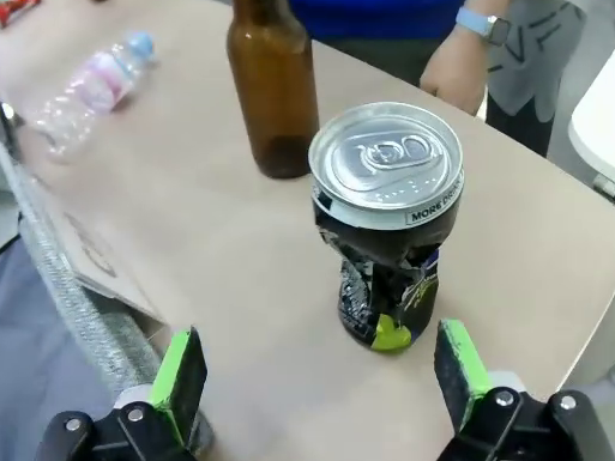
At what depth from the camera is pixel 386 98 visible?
373 millimetres

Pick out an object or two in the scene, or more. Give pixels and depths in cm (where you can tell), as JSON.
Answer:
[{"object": "upright brown glass bottle", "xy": [272, 82]}, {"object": "dented black-and-silver metal can", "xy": [389, 225], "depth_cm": 13.9}]

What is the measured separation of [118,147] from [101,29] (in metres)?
0.316

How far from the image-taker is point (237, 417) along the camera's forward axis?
0.221 metres

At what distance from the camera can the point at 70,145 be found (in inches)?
14.59

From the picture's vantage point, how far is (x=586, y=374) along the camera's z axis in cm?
99.6

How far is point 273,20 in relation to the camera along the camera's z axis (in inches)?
9.14

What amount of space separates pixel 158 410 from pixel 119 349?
8.0 centimetres

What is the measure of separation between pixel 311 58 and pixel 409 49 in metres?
0.338

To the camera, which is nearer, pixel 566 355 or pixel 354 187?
pixel 354 187

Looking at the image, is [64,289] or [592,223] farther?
[592,223]

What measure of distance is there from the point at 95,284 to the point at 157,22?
463 millimetres

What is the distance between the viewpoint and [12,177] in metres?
0.233

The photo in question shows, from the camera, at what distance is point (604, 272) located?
250 mm

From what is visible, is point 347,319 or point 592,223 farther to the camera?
point 592,223

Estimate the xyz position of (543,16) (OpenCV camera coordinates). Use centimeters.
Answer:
(47.5, -42.8, 70.4)

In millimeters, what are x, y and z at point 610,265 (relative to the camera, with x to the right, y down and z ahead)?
(213, 25, 252)

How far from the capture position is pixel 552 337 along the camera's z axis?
0.229 metres
